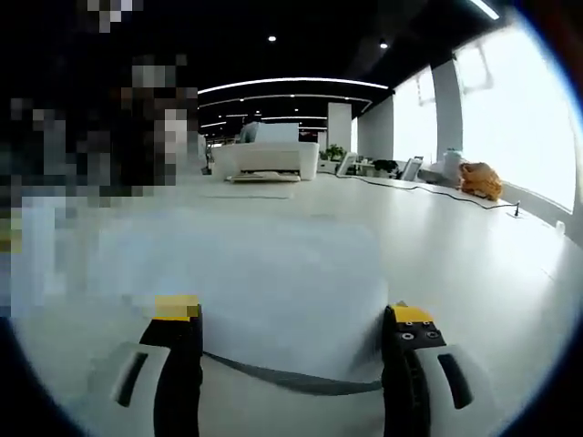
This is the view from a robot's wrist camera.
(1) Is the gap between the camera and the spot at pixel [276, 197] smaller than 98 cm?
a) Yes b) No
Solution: a) Yes
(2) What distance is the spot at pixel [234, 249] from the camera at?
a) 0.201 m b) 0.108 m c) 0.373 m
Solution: a) 0.201 m
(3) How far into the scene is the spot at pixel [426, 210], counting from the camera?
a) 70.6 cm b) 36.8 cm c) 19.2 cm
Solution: b) 36.8 cm
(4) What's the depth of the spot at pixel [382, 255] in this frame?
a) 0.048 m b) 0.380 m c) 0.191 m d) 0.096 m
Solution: c) 0.191 m
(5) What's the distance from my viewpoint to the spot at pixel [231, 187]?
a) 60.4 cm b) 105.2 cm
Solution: a) 60.4 cm
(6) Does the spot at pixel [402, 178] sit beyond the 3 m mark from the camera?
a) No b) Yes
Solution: a) No
